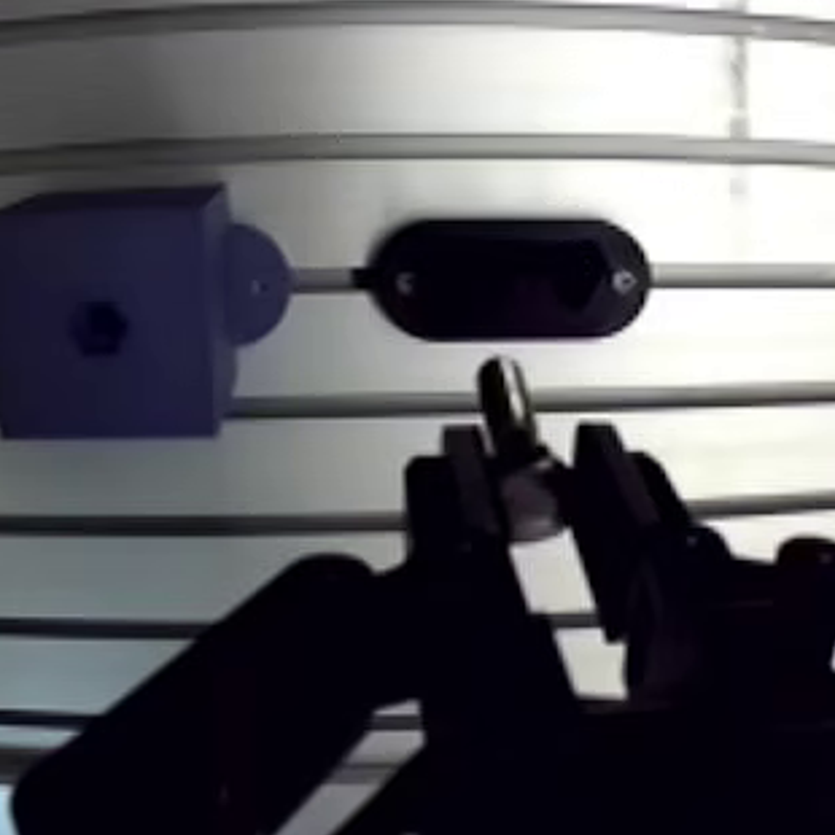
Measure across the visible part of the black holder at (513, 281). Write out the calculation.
Actual size ≈ 11.2 cm
Edges: (356, 280), (653, 280)
Apparent size = 653 − 356 = 297 px
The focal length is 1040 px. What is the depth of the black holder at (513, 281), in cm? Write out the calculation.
Distance from the camera = focal length × actual size ÷ apparent size = 1040 × 11.2 ÷ 297 = 39.2 cm
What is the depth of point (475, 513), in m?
0.145
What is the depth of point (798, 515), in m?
0.417
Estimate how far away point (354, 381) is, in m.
0.400
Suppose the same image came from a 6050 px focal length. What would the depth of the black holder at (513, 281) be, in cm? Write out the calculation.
Distance from the camera = focal length × actual size ÷ apparent size = 6050 × 11.2 ÷ 297 = 228.1 cm
